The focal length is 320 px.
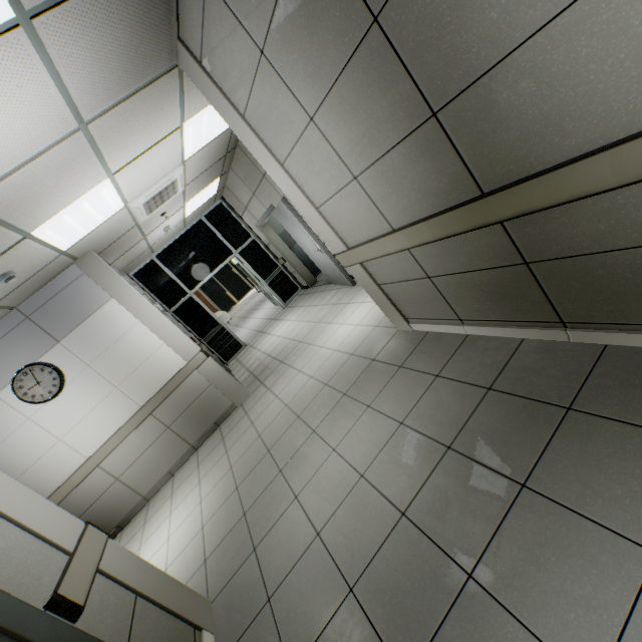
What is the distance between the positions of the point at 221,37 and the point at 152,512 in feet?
18.4

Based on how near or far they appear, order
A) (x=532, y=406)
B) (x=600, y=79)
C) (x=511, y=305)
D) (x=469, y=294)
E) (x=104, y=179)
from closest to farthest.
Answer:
(x=600, y=79)
(x=532, y=406)
(x=511, y=305)
(x=469, y=294)
(x=104, y=179)

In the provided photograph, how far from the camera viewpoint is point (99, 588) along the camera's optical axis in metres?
1.90

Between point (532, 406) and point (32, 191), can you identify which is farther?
point (32, 191)

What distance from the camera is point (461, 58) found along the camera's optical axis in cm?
134

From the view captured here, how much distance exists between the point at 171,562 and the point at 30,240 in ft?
11.9

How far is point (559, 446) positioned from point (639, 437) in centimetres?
31

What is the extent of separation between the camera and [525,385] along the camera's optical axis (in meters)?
2.04

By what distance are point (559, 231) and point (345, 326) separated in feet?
11.4

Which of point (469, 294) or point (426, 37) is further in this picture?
point (469, 294)

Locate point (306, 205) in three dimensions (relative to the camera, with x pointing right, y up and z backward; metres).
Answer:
(-0.14, 1.10, -3.06)

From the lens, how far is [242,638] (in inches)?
81.7

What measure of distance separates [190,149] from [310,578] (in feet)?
16.4

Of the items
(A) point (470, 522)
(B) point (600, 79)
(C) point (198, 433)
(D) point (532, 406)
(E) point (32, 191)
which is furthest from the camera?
(C) point (198, 433)

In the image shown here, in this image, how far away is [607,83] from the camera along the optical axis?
3.62 ft

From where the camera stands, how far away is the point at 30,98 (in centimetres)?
200

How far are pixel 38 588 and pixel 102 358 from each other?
148 inches

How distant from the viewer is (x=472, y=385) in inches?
92.0

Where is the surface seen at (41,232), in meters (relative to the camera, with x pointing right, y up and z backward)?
(-2.90, 0.92, -3.33)

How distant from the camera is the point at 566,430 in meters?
1.68

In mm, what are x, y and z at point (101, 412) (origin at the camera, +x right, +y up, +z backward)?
(-3297, -1381, -4828)

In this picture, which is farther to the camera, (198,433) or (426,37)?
(198,433)

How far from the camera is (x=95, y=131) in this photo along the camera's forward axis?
8.84 feet
